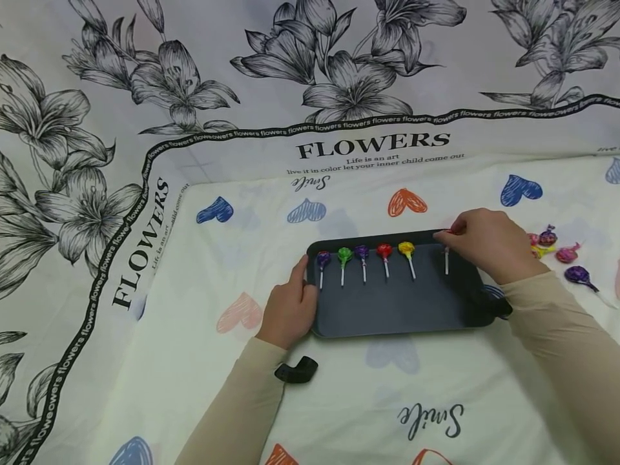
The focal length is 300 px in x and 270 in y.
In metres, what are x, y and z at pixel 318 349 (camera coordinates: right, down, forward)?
(0.013, 0.202, 0.470)

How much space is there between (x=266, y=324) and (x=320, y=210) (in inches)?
11.41

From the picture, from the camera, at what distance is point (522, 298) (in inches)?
13.63

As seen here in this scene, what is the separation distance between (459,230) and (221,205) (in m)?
0.476

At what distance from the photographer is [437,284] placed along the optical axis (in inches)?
19.14

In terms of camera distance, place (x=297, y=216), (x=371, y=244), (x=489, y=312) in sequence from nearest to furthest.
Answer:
(x=489, y=312) < (x=371, y=244) < (x=297, y=216)

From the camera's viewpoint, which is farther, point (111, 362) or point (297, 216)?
point (297, 216)

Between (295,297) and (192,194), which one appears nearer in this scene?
(295,297)

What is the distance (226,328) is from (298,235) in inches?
9.02

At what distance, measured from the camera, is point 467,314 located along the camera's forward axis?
44.7cm

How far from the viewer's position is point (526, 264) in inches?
14.49

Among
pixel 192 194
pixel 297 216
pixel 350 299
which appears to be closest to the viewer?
pixel 350 299

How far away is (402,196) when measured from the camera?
0.627 metres

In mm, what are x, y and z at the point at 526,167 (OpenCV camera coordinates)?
(446, -147, 627)

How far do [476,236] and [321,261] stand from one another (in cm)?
24.8

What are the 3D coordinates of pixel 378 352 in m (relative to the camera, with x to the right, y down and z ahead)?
(0.103, 0.201, 0.457)

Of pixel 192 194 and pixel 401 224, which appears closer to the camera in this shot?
pixel 401 224

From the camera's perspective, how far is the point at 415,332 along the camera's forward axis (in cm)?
46.3

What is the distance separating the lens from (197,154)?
0.633 meters

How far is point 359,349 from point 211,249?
1.139ft

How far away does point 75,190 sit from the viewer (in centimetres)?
43.8

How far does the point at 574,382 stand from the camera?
0.326 meters

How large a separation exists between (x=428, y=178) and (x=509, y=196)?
15.4 cm
